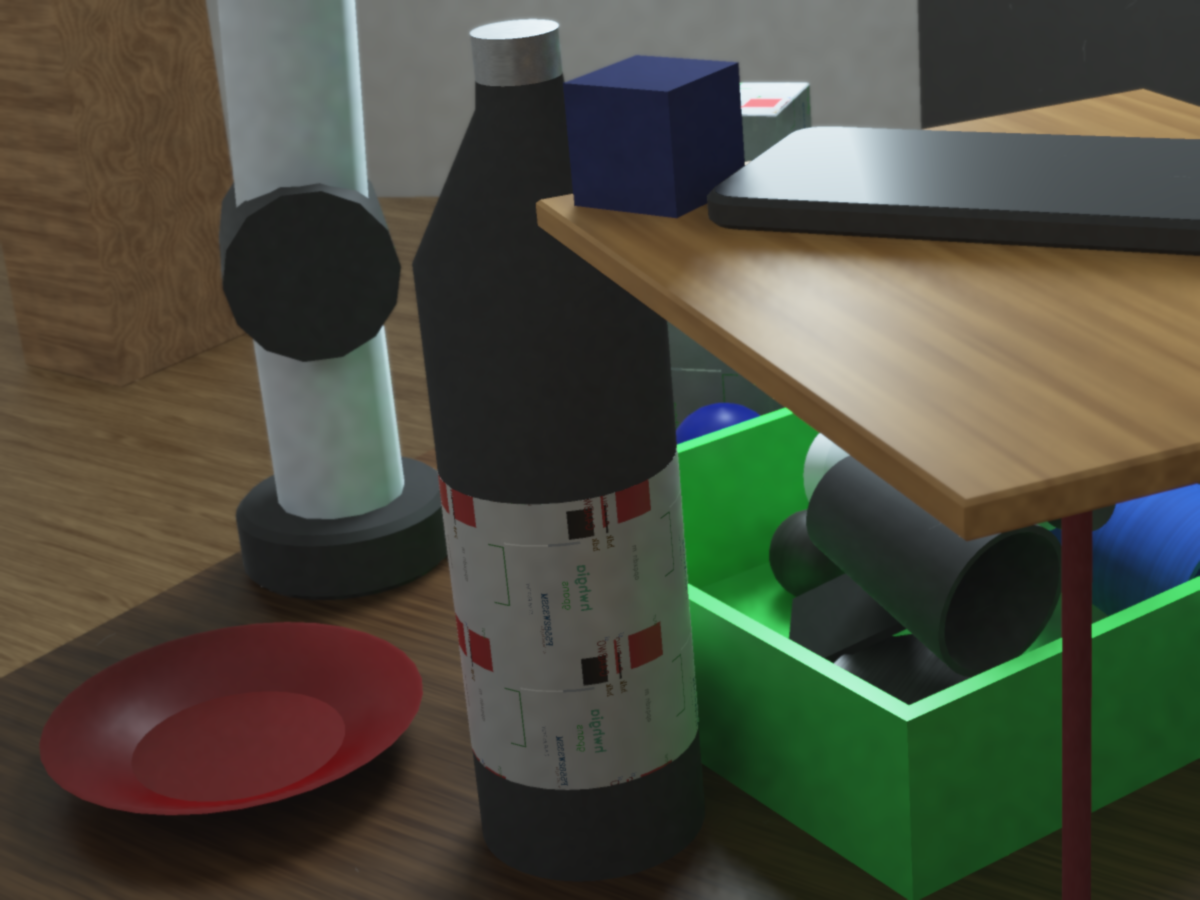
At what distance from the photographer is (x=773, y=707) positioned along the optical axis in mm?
806

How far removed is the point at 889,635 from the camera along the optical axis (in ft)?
2.798

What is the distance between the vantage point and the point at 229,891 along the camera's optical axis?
80.8 centimetres

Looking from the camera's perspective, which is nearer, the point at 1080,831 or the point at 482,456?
the point at 1080,831

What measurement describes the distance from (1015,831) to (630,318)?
24.3 cm

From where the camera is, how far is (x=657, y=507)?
0.754m

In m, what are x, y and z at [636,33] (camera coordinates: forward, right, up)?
(3.903, 0.067, 0.766)

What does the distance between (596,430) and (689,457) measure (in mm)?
255

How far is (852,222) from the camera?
1.645 ft

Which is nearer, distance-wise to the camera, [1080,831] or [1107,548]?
[1080,831]

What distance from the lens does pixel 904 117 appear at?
383.0 cm

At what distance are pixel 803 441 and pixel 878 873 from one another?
0.941 feet

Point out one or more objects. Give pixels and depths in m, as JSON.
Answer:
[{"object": "bottle", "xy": [556, 500], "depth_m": 0.734}, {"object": "block", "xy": [654, 133], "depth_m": 0.525}]

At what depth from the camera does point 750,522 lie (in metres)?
1.011

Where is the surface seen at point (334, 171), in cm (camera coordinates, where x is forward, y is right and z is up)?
(97.8, -12.2, 12.8)

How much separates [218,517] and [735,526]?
1858 millimetres

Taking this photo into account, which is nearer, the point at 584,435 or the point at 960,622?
the point at 584,435

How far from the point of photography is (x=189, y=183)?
330.6 cm
